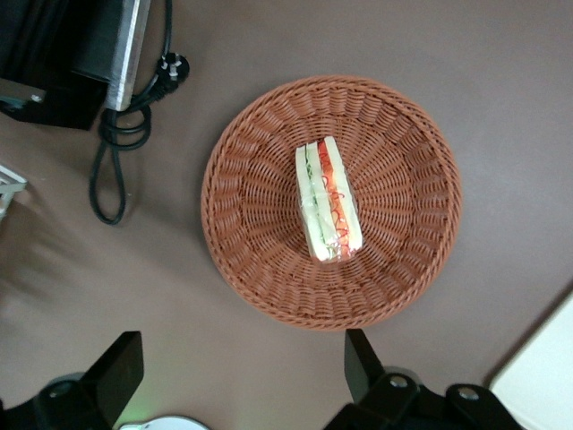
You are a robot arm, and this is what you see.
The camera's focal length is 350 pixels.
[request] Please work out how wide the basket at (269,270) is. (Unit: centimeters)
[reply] 29.2 centimeters
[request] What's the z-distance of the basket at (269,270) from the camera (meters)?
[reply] 0.453 meters
